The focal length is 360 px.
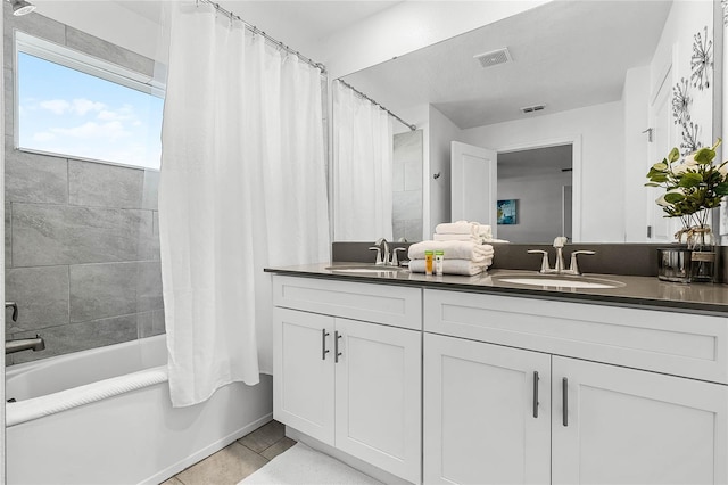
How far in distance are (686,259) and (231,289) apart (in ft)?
6.11

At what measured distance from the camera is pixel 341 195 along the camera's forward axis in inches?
96.8

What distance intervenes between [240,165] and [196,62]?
0.49 m

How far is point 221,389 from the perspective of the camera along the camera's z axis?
1792 mm

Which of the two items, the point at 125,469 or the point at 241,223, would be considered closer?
the point at 125,469

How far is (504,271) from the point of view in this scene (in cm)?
164

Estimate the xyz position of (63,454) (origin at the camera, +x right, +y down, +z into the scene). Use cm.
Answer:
(-106, 75, 125)

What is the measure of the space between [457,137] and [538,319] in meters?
1.16

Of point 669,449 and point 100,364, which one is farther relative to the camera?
point 100,364

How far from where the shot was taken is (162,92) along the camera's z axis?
61.6 inches

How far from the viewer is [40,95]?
1.85m

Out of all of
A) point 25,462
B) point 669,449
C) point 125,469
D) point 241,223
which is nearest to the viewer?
point 669,449

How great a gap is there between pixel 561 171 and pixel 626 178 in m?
0.25

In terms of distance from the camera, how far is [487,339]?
45.9 inches

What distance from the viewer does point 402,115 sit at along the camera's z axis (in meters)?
2.14

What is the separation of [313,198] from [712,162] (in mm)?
1868

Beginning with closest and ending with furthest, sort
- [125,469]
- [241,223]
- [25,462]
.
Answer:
[25,462] < [125,469] < [241,223]

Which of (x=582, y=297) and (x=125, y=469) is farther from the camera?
(x=125, y=469)

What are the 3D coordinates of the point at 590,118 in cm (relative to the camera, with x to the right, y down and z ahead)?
(101, -55, 159)

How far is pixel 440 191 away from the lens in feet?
6.55

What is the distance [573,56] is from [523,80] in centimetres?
22

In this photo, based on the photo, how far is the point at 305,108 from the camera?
2.23 m

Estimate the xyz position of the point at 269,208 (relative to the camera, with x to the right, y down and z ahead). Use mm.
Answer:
(-526, -186, 1974)
